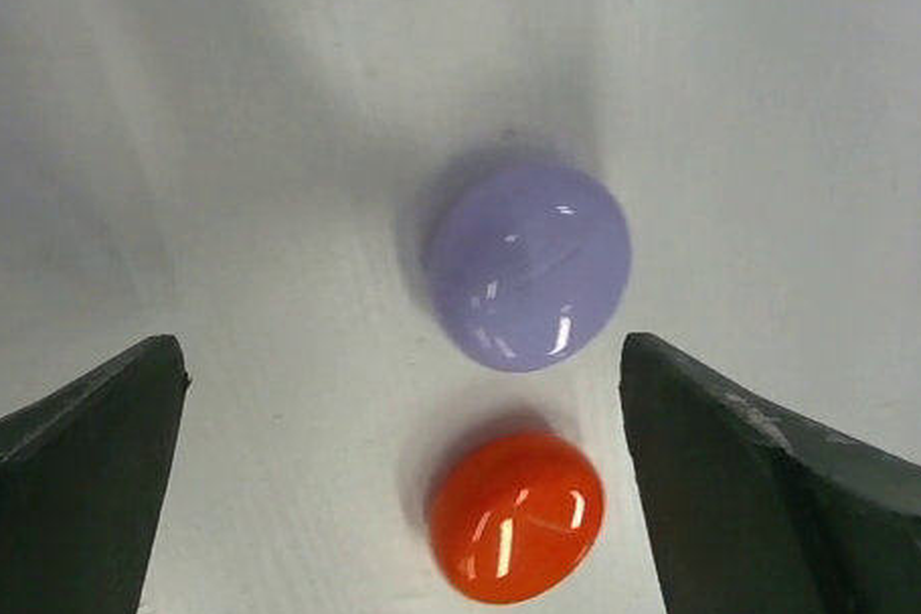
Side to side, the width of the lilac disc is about 49 mm.
